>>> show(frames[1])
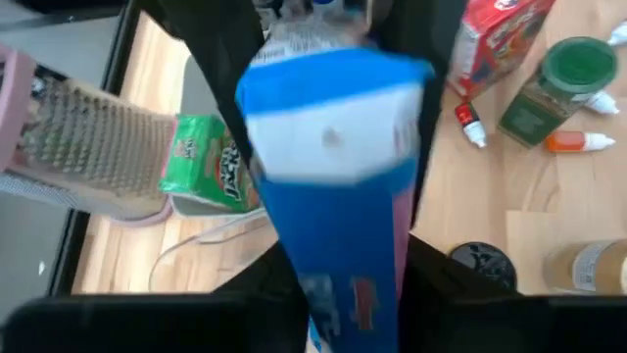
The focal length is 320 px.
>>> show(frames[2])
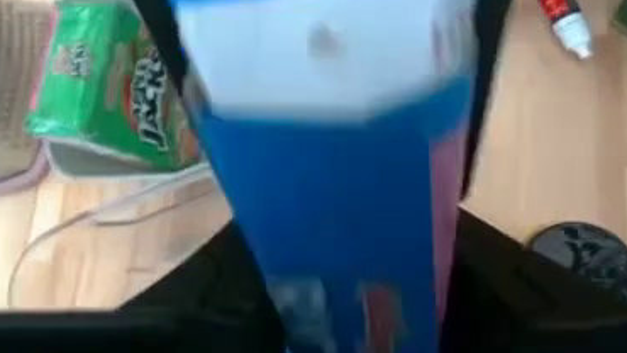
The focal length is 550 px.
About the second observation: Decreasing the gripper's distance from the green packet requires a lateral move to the left.
